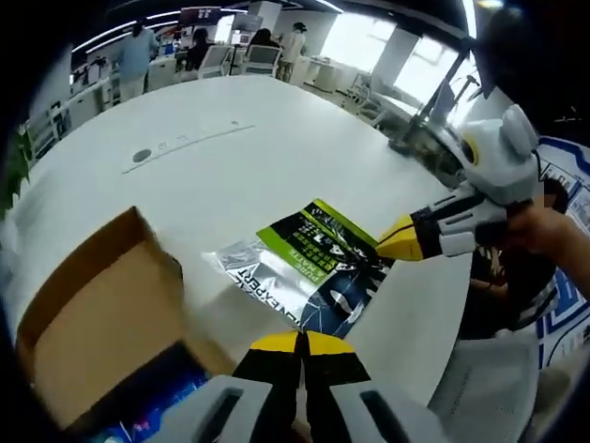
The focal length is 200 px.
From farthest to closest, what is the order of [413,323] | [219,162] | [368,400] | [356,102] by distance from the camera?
[356,102]
[219,162]
[413,323]
[368,400]

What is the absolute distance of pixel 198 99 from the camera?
0.47m

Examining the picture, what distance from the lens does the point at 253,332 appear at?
0.532ft

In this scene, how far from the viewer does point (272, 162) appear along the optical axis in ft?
1.07

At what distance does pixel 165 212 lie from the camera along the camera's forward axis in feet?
0.72

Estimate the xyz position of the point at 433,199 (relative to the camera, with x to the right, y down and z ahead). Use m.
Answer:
(0.362, -0.067, 0.425)

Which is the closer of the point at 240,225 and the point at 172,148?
the point at 240,225

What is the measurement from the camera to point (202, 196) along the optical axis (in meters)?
0.25

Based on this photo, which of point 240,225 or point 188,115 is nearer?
point 240,225

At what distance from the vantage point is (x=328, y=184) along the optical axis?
32.6cm

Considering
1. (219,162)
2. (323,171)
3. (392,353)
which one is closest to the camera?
(392,353)

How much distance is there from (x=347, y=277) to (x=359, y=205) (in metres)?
0.18

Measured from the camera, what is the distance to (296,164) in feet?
1.11

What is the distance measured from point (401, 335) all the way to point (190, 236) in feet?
0.92

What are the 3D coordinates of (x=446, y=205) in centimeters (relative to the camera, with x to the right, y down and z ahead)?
(14.6, -2.0, 15.0)

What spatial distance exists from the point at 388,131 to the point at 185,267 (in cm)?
232.9

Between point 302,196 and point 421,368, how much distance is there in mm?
296

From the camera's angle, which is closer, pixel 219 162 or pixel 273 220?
pixel 273 220

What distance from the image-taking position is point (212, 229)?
0.22m

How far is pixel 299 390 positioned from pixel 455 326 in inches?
10.60

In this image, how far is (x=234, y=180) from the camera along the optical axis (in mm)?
279

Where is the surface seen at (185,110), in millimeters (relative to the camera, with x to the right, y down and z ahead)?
(-296, -306, 412)

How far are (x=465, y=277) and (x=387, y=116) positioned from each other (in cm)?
199.6
